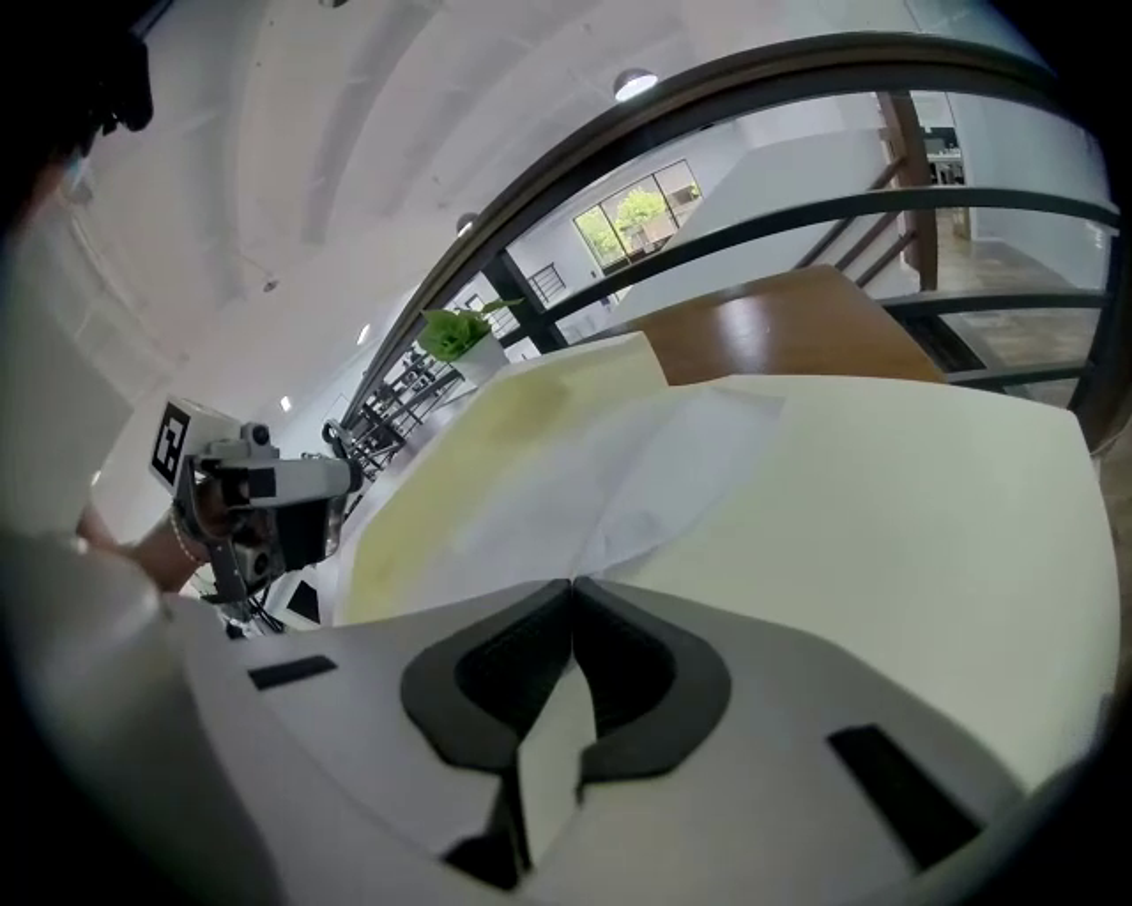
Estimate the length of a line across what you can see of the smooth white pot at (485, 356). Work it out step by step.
Real size ≈ 8.7 cm
Opposite edges: (464, 376), (500, 347)
Size in the image = √((500 − 464)² + (376 − 347)²) = 46 px
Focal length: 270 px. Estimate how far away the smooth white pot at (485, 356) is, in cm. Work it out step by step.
Distance = focal length × real size / size in the image = 270 × 8.7 / 46 = 51.1 cm
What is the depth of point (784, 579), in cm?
8.7
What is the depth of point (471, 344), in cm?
44.5
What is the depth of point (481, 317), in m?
0.446
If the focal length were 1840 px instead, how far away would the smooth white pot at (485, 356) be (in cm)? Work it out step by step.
Distance = focal length × real size / size in the image = 1840 × 8.7 / 46 = 348.0 cm
